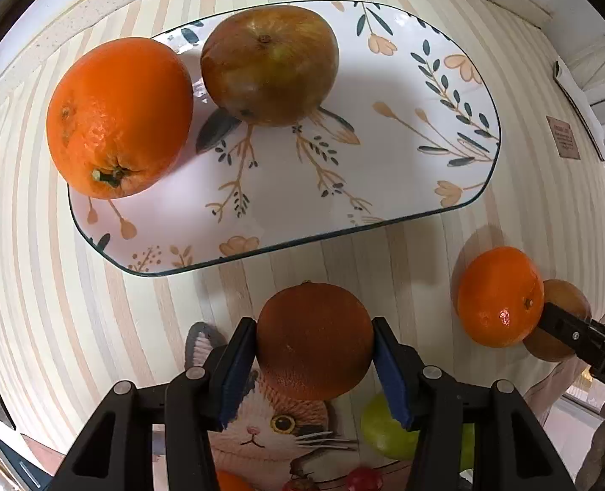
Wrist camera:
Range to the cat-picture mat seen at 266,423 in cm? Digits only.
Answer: 13.7
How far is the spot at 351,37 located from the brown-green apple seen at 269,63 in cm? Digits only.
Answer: 10.1
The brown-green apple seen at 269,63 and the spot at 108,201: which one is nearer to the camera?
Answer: brown-green apple seen at 269,63
